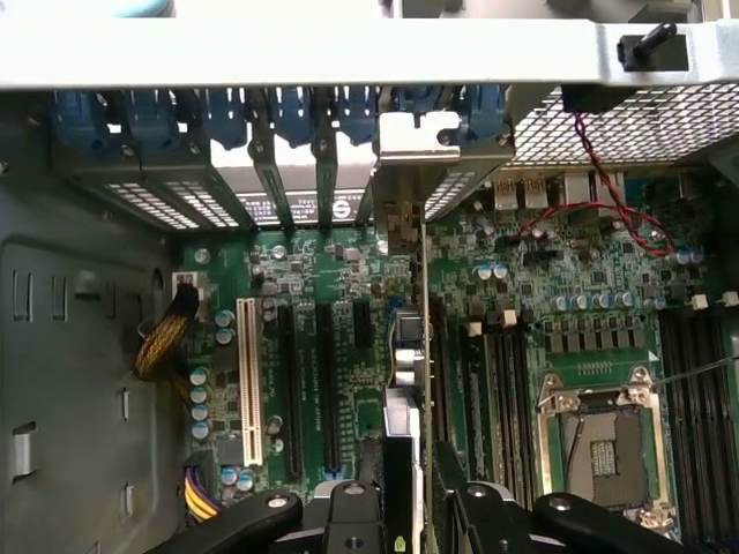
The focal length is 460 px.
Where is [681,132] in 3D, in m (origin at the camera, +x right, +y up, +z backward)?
(0.138, 0.066, -0.199)

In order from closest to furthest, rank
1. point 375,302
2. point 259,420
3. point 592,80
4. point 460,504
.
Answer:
point 460,504, point 592,80, point 259,420, point 375,302

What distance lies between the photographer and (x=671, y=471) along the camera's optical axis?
0.266 m

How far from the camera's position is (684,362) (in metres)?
0.269

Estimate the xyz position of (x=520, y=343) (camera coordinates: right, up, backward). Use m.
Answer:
(0.086, -0.035, -0.258)

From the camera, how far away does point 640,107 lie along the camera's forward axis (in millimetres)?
170

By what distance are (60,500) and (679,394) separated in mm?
310

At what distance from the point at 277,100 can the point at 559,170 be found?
16.7cm

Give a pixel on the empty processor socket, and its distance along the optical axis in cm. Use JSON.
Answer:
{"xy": [601, 432], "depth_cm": 26.2}

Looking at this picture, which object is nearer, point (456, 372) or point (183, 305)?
point (183, 305)

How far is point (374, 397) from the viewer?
0.252m

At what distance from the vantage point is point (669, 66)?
0.119 meters

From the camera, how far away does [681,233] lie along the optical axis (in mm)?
278

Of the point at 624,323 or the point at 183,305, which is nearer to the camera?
the point at 183,305

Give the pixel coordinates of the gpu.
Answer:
(404, 368)

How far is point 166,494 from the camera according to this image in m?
0.221

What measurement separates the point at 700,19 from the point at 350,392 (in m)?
0.350

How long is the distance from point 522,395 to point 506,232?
0.094 m

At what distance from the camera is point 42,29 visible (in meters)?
0.100
